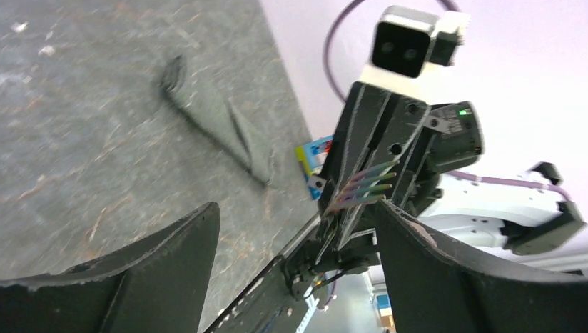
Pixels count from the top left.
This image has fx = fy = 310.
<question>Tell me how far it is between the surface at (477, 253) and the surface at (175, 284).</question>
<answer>8.8 cm</answer>
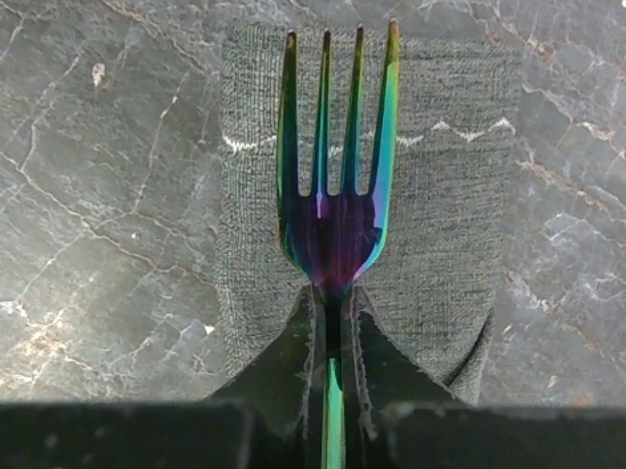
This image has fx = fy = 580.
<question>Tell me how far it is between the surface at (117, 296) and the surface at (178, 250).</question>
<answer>2.2 cm</answer>
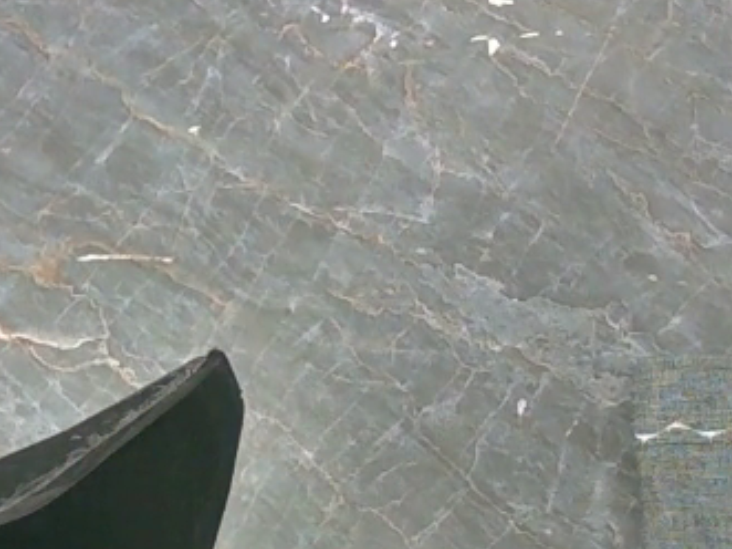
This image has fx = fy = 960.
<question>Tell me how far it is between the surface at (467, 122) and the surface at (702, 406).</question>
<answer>15.1 cm</answer>
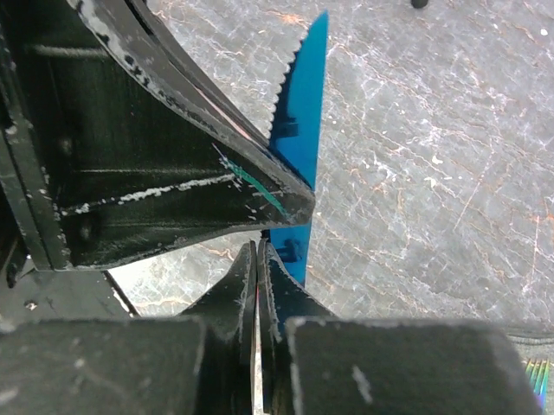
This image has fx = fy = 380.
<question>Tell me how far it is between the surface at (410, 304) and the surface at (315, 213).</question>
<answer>13.5 cm</answer>
